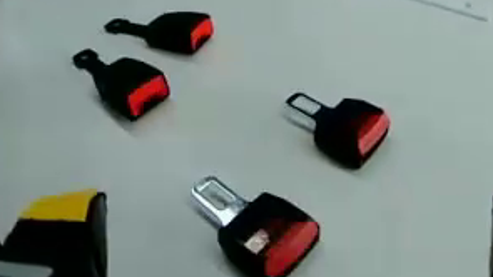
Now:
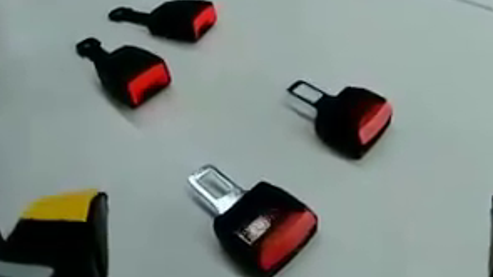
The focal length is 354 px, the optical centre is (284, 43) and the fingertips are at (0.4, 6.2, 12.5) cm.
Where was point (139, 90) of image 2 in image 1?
[138, 103]
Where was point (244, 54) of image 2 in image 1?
[241, 66]
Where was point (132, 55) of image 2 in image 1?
[131, 67]
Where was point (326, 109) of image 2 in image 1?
[325, 120]
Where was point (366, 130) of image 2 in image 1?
[365, 141]
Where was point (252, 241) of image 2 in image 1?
[257, 251]
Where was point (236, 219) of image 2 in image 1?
[240, 229]
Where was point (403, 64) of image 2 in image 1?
[399, 72]
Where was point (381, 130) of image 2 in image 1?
[379, 141]
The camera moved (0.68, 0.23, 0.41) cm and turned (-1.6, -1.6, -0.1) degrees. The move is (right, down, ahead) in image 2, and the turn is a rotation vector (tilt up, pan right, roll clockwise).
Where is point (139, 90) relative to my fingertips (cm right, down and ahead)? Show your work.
Match in image 1: (138, 103)
Lens distortion: too large to triangulate
Estimated depth ≈ 29.4 cm
Right of the camera ≈ -12.8 cm
Down from the camera ≈ 4.3 cm
From the fingertips = (right, down, depth) - fingertips = (-12.8, 4.3, 29.4) - (0.4, 6.2, 12.5) = (-13.2, -1.9, 16.9) cm
If I closed now, would that point be between the fingertips? no
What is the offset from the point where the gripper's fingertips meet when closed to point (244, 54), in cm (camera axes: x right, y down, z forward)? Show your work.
Match in image 1: (241, 66)
Lens distortion: small
Without the rotation = (241, 66) rotated by (1.6, 1.6, 0.1) degrees = (251, 56)
Shift in x = 251 - 244 = 7 px, too small to triangulate
Estimated depth ≈ 36.9 cm
Right of the camera = (x - centre x) · depth / focal length = (244 - 284) · 36.9 / 354 = -4.2 cm
Down from the camera = (y - centre y) · depth / focal length = (54 - 43) · 36.9 / 354 = 1.1 cm
From the fingertips = (right, down, depth) - fingertips = (-4.2, 1.1, 36.9) - (0.4, 6.2, 12.5) = (-4.6, -5.1, 24.4) cm
If I closed now, would that point be between the fingertips? no
